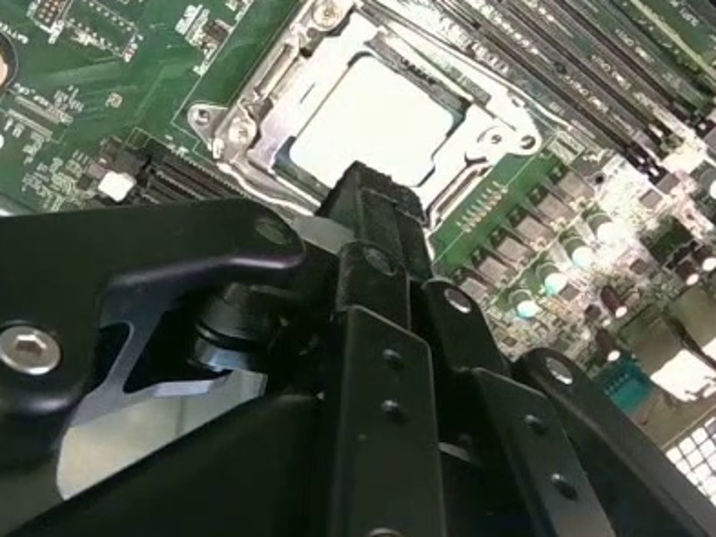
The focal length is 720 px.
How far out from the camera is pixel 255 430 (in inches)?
3.25

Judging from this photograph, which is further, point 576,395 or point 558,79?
point 558,79

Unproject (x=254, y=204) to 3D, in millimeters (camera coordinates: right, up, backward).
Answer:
(-17, 11, -119)

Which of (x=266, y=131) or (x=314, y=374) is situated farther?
(x=266, y=131)

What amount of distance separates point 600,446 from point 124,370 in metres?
0.070

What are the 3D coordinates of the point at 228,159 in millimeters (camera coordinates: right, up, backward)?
(-44, 37, -242)

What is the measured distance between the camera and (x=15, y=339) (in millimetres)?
72

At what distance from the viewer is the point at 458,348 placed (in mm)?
115

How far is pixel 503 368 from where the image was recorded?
0.384ft

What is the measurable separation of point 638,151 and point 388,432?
201 mm

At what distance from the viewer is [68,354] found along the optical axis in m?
0.074

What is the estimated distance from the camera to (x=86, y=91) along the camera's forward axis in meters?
0.228

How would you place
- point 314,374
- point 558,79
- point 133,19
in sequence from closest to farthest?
1. point 314,374
2. point 133,19
3. point 558,79

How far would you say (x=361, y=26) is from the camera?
0.217 metres

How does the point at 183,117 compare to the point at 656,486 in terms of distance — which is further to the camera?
the point at 183,117

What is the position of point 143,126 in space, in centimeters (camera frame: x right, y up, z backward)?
(-7.2, 4.7, -23.6)

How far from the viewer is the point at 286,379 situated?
4.51 inches

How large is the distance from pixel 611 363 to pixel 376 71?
0.548 feet

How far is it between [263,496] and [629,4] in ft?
0.689

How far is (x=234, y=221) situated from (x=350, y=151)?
0.132 m

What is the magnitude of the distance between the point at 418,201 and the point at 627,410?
0.631 feet

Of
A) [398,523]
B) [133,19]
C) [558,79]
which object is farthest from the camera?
[558,79]

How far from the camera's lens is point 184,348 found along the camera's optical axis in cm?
10.9
